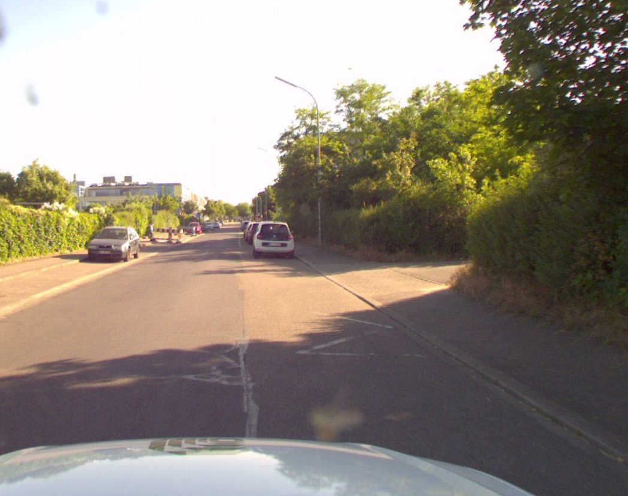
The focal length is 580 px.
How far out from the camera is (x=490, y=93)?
7.70 metres

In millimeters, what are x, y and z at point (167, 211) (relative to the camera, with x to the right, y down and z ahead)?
(-19486, -4673, 73065)

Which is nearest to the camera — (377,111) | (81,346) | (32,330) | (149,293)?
(81,346)

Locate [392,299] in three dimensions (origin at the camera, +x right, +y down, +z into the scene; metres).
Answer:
(1.34, 0.95, 11.80)

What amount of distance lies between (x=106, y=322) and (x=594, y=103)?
6.99m

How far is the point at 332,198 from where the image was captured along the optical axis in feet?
97.3

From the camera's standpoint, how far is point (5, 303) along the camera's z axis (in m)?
10.3

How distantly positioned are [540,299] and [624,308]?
179cm

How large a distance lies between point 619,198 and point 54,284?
38.1 feet

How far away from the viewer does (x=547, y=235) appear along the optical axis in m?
9.20

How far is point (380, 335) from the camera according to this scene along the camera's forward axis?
26.7ft

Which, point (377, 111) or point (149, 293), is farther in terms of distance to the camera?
point (377, 111)

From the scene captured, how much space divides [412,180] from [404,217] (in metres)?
4.87

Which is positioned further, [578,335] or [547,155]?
[547,155]

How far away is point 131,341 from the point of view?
691 centimetres

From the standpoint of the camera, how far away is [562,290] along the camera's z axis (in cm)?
881

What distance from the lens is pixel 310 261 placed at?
22699mm

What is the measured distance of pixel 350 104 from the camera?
4558cm

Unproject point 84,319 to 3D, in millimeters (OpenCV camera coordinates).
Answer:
(-3571, 1105, 8471)

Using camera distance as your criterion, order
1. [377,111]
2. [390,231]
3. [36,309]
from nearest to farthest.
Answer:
[36,309]
[390,231]
[377,111]

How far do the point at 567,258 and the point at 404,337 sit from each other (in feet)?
8.16

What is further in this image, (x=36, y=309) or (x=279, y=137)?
(x=279, y=137)

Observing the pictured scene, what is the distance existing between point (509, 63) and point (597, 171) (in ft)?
5.91
